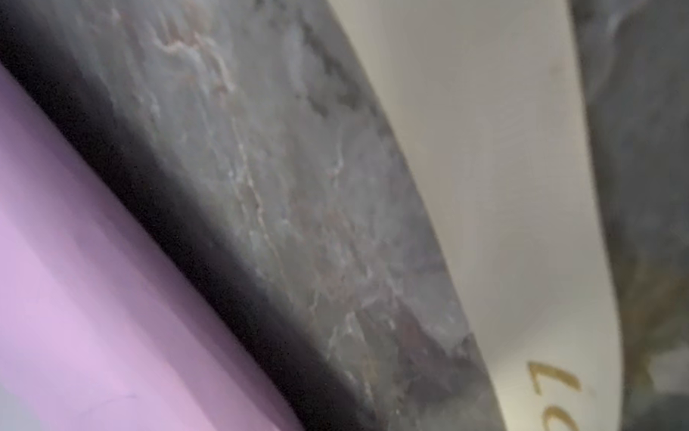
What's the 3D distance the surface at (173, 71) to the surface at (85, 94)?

5.4 cm

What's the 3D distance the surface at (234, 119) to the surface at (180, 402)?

5.8 cm

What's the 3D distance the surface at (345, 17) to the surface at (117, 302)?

8.1 cm

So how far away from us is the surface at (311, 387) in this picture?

14.1 cm

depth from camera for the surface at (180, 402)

11.6 cm

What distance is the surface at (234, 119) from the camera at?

10.0 cm

